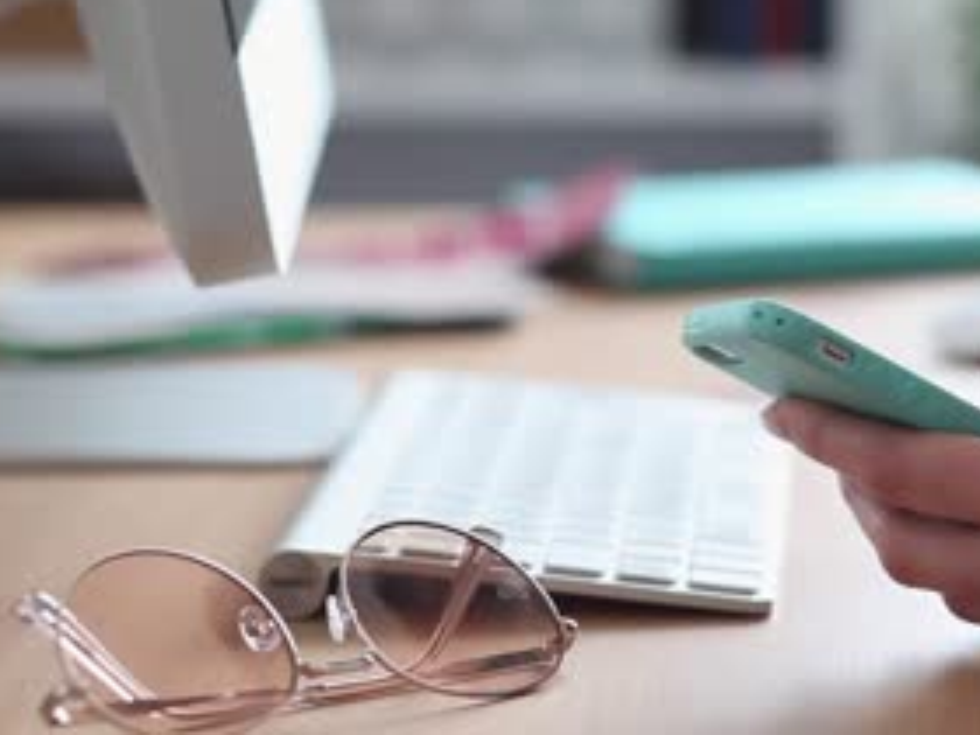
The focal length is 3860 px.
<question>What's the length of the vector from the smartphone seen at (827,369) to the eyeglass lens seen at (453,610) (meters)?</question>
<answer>0.109</answer>
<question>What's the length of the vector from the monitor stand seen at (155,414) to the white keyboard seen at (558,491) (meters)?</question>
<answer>0.205</answer>
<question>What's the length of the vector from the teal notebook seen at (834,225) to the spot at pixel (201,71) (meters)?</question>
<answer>0.559</answer>
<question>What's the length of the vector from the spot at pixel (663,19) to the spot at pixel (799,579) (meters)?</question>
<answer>1.044</answer>
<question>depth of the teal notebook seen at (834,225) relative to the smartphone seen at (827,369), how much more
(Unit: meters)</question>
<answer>0.580</answer>
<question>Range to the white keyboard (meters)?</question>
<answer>1.057</answer>
